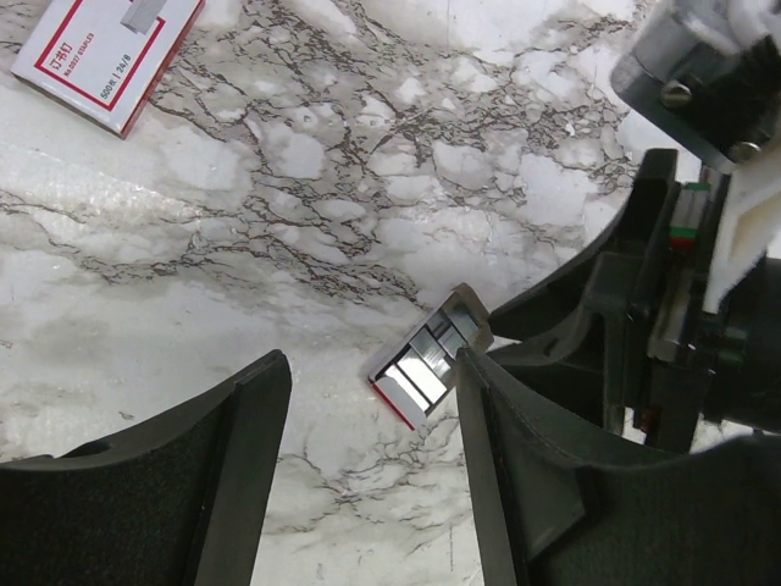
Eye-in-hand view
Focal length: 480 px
How far ahead of the fingertips, along the approach axis, is the red-and-white printed box at pixel column 95, row 54?

around 10.5 cm

How far left or right of the fingertips is the red-and-white printed box at pixel column 95, row 54?

left by 10.5 cm

